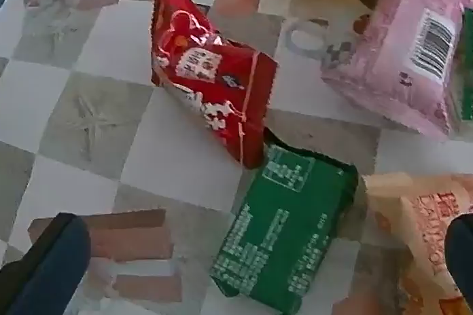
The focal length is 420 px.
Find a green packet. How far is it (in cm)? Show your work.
Position in the image: (300, 193)
Edges: (239, 209), (327, 247)
Span in the image = √((327 − 239)² + (247 − 209)²) = 96 px
Actual span ≈ 4.1 cm
Depth = focal length × actual span / span in the image = 420 × 4.1 / 96 = 17.9 cm
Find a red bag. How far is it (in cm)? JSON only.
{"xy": [224, 79], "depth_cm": 17.7}
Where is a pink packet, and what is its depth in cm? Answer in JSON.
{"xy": [394, 70], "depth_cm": 18.4}
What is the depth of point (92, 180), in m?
0.220
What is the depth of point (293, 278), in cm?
16.1
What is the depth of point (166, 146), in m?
0.223
